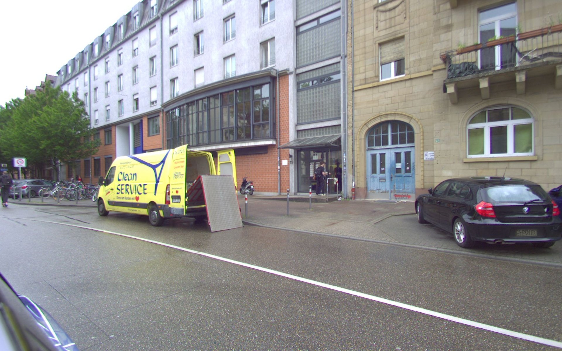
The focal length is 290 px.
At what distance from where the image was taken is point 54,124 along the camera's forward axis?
2872 cm

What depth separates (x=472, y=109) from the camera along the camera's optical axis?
36.3ft

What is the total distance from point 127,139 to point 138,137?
335 cm

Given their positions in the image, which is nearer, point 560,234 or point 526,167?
point 560,234

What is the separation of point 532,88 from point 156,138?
1040 inches

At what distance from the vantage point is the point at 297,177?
1720 cm

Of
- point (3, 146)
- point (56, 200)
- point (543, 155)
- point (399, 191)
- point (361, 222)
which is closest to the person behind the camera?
point (361, 222)

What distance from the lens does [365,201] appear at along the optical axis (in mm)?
13975

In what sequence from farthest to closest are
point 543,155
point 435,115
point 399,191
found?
point 399,191 > point 435,115 > point 543,155

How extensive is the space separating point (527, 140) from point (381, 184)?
18.3 feet

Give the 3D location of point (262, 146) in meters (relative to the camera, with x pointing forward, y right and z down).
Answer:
(18.57, -0.90, -1.74)

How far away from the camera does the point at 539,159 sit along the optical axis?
388 inches

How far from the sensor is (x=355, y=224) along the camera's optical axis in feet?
28.4

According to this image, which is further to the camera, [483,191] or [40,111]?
[40,111]

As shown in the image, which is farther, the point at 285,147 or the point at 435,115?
the point at 285,147

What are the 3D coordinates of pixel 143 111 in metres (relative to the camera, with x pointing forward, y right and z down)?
(28.78, -13.08, -6.03)

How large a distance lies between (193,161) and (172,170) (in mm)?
2250

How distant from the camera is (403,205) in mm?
11971

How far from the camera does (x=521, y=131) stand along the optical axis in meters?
10.6

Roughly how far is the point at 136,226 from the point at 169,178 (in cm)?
243

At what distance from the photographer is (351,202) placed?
45.0 feet

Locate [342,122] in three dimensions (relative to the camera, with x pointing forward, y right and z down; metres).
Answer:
(14.95, 3.38, -2.57)

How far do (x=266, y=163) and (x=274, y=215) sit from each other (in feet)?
25.6
